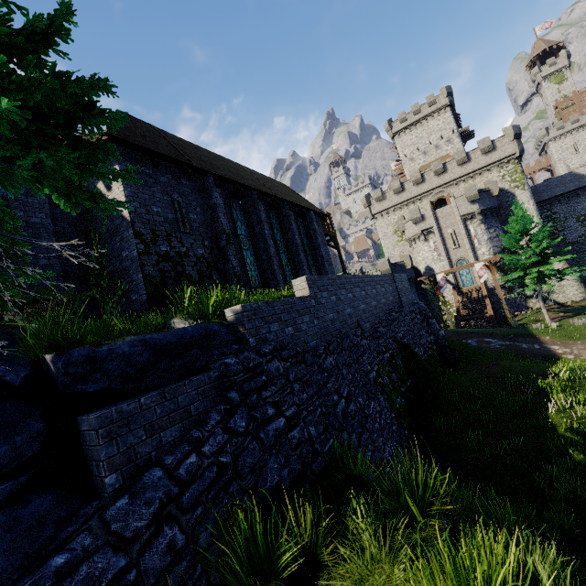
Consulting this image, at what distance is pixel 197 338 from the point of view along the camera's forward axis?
5473 mm

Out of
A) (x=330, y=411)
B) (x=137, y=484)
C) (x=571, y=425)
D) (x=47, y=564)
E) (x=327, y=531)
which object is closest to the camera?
(x=47, y=564)

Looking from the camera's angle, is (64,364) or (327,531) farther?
(327,531)

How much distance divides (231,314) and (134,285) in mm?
5253

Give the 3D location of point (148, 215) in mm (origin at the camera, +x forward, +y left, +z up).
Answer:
(10320, 5080, 2725)

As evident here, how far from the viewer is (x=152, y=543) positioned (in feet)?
11.3

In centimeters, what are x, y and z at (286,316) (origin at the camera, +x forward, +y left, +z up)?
(745, 17, -59)

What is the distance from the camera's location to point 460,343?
2138cm

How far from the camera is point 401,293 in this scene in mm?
17484

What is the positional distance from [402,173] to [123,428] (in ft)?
231

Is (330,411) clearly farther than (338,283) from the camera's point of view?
No

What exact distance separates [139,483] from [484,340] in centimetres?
2452

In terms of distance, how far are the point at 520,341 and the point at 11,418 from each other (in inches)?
1060

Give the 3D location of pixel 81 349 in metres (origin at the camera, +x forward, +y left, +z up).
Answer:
(4.02, 2.91, -0.77)

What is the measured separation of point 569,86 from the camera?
224 ft

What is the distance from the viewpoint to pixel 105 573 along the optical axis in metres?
3.07

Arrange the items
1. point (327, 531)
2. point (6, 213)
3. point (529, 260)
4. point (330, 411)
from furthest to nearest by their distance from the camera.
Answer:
point (529, 260), point (330, 411), point (6, 213), point (327, 531)

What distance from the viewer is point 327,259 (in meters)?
21.6

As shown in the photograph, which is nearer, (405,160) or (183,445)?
(183,445)

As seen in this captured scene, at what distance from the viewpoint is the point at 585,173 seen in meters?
40.2

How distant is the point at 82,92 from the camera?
14.2 feet

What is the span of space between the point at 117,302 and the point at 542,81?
10357 cm

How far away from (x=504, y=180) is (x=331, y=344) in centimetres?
4343
